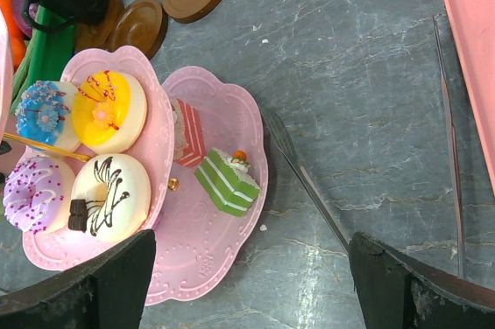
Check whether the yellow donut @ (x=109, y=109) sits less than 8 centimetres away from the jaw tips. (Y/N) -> N.
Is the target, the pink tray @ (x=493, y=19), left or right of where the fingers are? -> Right.
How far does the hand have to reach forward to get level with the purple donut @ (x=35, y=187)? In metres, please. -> 0.114 metres.
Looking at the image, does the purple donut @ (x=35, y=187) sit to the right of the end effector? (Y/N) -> N.
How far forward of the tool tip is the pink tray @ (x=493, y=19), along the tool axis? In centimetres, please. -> 18.6 centimetres.
